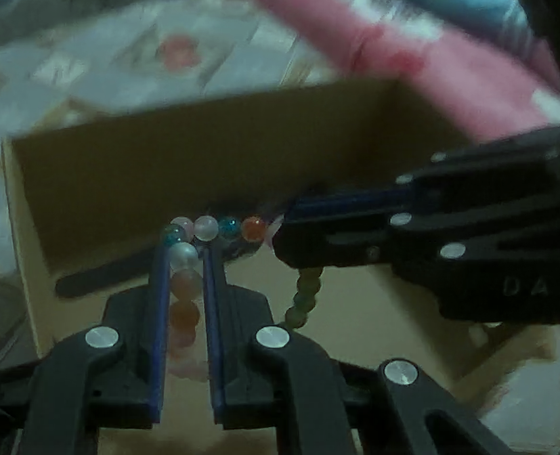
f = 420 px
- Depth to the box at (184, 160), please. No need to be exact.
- 0.27 m
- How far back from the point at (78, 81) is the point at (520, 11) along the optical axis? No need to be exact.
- 0.20 m
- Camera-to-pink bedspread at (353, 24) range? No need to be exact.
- 0.57 m
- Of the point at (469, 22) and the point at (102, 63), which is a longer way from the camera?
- the point at (469, 22)
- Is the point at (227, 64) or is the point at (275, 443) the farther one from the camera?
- the point at (227, 64)
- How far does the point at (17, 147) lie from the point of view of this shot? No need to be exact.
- 0.19 m
